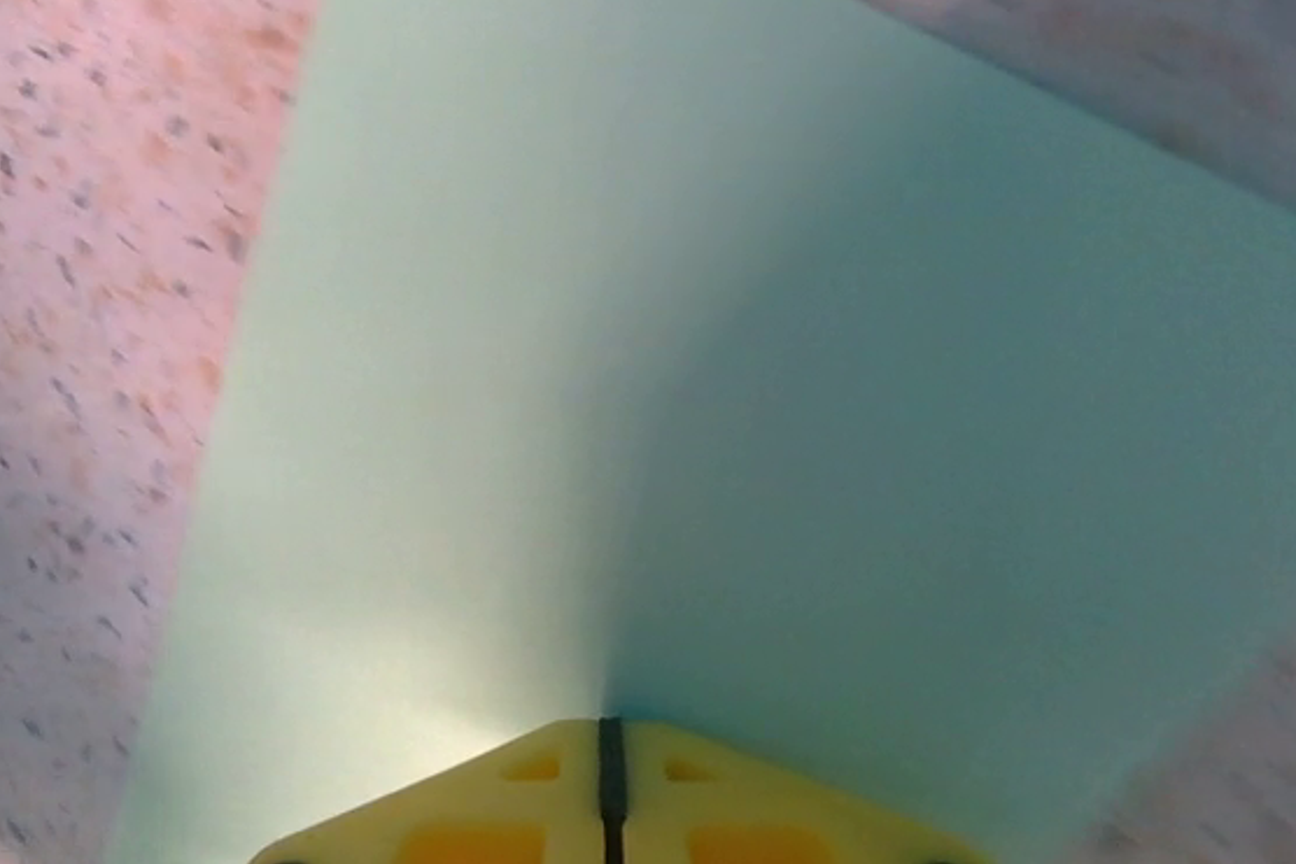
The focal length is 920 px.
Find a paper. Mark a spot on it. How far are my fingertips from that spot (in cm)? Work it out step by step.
Where the fingertips would meet: pixel (613, 769), depth ≈ 9.3 cm
Paper: pixel (737, 376), depth ≈ 7.8 cm
Forward = object depth - fingertip depth = 7.8 - 9.3 = -1.5 cm
Right of the fingertips ≈ 1.0 cm
Down from the fingertips ≈ -3.9 cm
Straight-line distance = sqrt(forward^2 + right^2 + down^2) = sqrt((-1.5)^2 + 1.0^2 + (-3.9)^2) = 4.3 cm
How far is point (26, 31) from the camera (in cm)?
10.2
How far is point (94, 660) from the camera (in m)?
0.13
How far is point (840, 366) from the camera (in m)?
0.07
